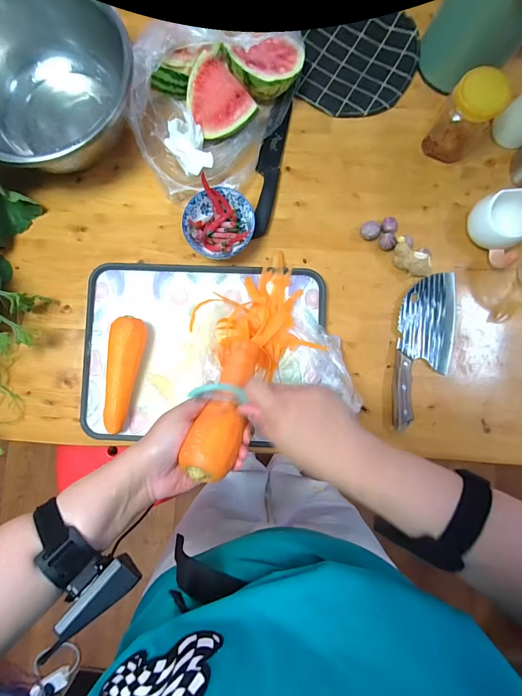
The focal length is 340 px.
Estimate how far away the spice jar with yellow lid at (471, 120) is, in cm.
50.6
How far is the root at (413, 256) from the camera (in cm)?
53.6
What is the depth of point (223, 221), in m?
0.514
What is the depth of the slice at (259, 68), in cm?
53.8
